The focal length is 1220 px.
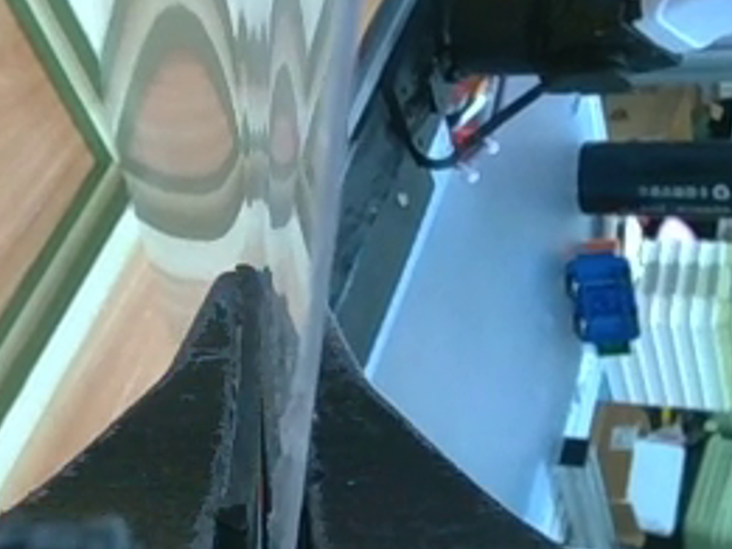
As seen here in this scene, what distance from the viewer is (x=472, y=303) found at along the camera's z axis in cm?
84.9

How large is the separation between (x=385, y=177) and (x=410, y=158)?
0.04 metres

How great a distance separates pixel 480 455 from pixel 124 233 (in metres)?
0.47

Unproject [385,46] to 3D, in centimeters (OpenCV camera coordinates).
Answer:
(1.1, -13.3, 69.6)

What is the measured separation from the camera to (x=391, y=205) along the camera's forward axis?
2.336ft

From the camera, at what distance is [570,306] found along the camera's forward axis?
1097mm

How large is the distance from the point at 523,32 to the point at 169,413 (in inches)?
26.15

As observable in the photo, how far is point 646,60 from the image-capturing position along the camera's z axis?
0.70m

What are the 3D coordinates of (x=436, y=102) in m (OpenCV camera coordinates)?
(0.042, -0.107, 0.744)

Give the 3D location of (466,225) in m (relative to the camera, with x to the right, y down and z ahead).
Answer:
(0.067, -0.035, 0.836)

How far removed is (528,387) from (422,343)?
23.6 cm

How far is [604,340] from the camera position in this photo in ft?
3.70

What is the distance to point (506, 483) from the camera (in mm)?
932

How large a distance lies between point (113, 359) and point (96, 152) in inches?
3.20

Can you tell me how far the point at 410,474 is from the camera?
89mm

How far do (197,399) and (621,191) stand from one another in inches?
40.65

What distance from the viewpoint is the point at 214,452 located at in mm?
92

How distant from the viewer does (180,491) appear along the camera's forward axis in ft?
0.28
